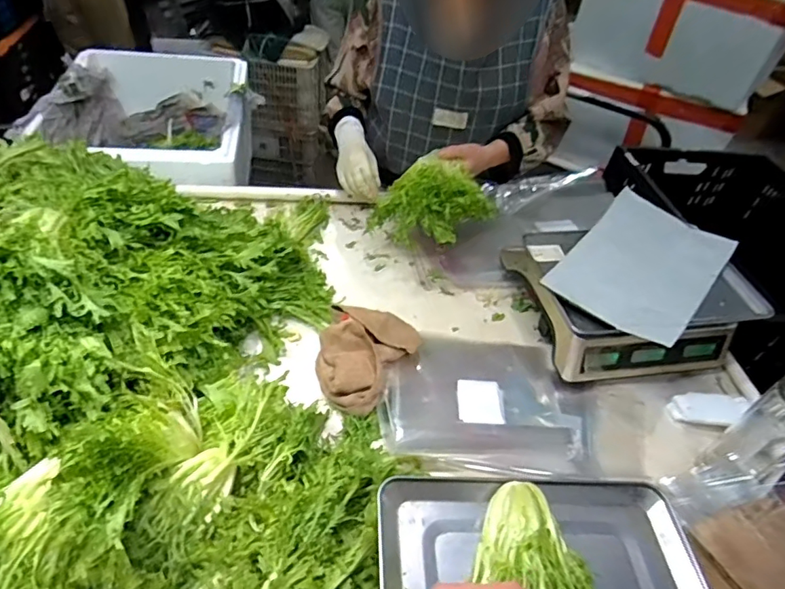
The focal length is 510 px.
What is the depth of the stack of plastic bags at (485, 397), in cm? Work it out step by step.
Opposite edges: (379, 406), (584, 428)
Actual size ≈ 30.9 cm
Size in pixels = √((584 - 379)² + (428 - 406)²) = 206 px
Distance from the camera = focal length × actual size / size in pixels = 510 × 30.9 / 206 = 76.5 cm
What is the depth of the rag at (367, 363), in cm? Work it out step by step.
Opposite edges: (391, 313), (333, 408)
Actual size ≈ 17.0 cm
Size in pixels = √((391 - 333)² + (408 - 313)²) = 111 px
Distance from the camera = focal length × actual size / size in pixels = 510 × 17.0 / 111 = 78.1 cm
